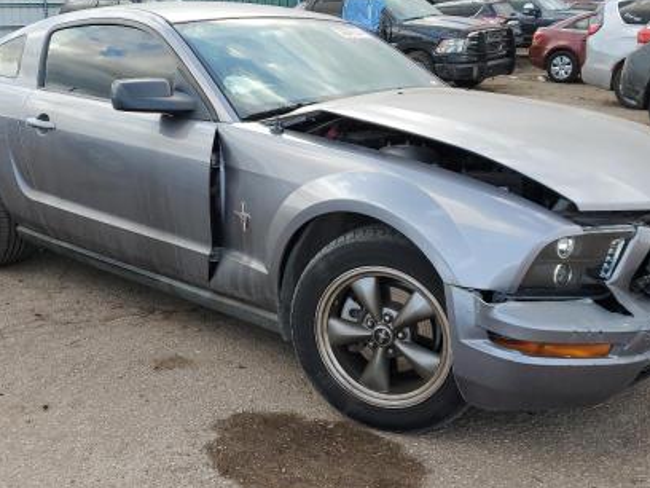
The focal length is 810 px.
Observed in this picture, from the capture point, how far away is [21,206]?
14.3ft

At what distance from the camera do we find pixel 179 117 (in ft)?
11.4

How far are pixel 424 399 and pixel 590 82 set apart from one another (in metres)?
10.2

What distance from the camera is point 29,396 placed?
3.34 metres

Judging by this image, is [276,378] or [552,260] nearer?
[552,260]

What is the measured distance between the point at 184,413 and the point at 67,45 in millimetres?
2143

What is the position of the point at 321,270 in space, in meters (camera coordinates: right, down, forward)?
(-0.01, 0.10, 2.96)

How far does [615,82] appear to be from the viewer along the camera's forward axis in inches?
451

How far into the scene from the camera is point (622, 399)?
3290 mm

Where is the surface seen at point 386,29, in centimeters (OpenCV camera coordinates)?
(103, -360, 1347)

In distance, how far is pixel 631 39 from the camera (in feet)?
37.5

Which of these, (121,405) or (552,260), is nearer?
(552,260)

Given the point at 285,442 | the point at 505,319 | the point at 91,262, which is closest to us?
the point at 505,319

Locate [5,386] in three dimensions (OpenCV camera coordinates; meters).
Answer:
(-1.35, 0.60, 3.42)

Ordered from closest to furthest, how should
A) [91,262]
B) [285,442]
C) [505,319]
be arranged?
[505,319], [285,442], [91,262]

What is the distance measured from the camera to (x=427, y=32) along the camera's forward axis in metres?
13.0

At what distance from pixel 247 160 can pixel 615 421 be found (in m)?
1.76

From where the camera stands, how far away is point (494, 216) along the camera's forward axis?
2604 mm

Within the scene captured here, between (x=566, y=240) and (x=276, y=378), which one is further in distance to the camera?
(x=276, y=378)

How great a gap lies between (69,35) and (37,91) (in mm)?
338

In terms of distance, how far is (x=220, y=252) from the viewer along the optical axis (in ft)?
11.2

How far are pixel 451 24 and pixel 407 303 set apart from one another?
1100 centimetres

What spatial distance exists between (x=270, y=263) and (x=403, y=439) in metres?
0.85
